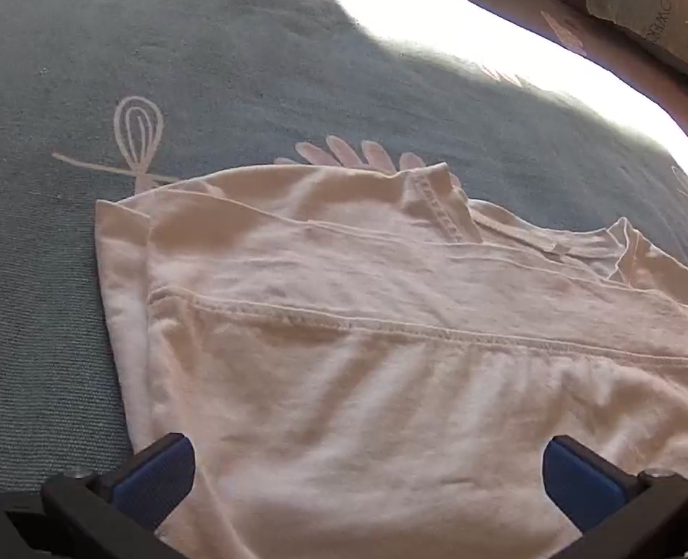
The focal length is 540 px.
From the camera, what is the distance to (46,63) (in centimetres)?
25.5

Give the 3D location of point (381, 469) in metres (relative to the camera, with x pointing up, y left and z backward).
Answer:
(-0.071, -0.014, -0.193)

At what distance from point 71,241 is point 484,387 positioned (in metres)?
0.191

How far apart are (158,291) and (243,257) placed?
0.143ft

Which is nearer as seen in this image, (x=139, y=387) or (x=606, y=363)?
(x=139, y=387)

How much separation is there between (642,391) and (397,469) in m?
0.169

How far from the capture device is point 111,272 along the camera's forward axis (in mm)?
198

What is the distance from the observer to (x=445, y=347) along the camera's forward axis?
9.41 inches

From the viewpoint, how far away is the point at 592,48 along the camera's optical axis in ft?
2.348

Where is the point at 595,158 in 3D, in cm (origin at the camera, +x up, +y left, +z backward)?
(11.8, -23.5, -46.0)

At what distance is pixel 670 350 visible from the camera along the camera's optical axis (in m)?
0.312

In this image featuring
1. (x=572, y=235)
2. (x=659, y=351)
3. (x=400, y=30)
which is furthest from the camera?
(x=400, y=30)

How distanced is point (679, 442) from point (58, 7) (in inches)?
19.04

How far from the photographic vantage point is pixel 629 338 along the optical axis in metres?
0.299

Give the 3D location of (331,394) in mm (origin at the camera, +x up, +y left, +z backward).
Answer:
(-44, 5, -205)

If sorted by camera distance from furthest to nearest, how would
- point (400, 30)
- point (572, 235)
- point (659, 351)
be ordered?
point (400, 30) → point (572, 235) → point (659, 351)

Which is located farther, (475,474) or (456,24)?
(456,24)

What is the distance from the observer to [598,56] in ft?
2.296

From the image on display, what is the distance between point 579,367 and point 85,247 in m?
0.246

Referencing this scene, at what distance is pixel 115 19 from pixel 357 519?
0.325m

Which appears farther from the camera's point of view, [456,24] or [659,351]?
[456,24]

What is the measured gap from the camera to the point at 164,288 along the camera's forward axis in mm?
199

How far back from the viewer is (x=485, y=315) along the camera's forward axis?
0.262 meters
